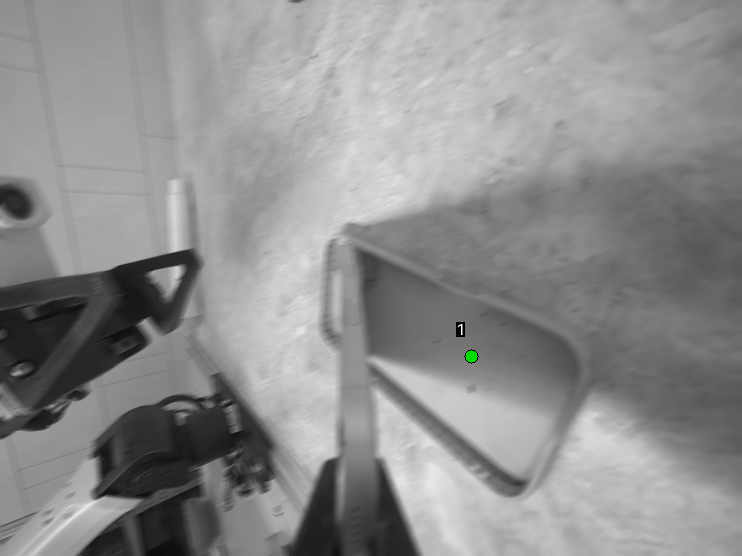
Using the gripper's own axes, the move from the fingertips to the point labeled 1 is 6 centimeters to the right, 0 centimeters up and 5 centimeters forward.
